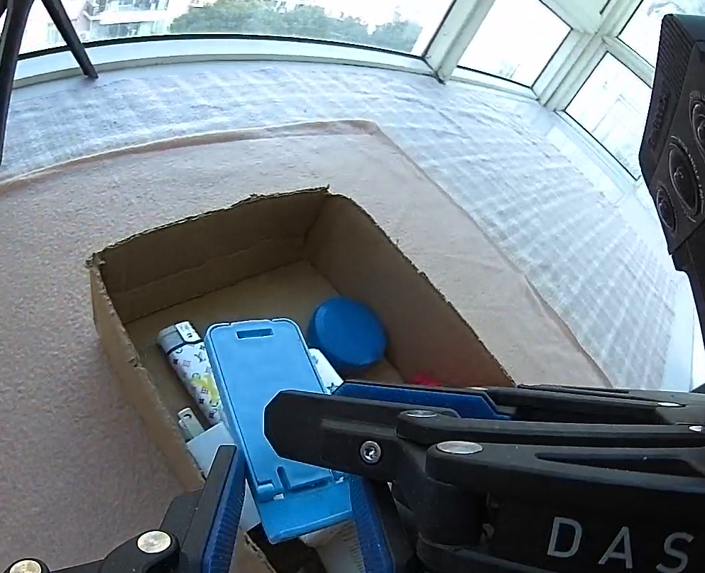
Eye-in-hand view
How far into the scene is the spot at (x=311, y=320), counting from the camera, in cm? Tell me briefly.

I'd say 26.5 cm.

Quick one: depth of the spot at (x=204, y=12), in cm? Tell me briefly.

I'd estimate 47.8 cm.

How far off is the spot at (x=596, y=479) from whoever took this picture, in cm? Tell me briefly.

4.2 cm.

Depth to the spot at (x=553, y=40), please. Measure in cm. Tell me briefly.

Depth: 116.3 cm.

Not the pixel distance, the real one: how far is the spot at (x=204, y=12) from the spot at (x=266, y=16), in cm? Tell me briefly.

Close to 10.4 cm.

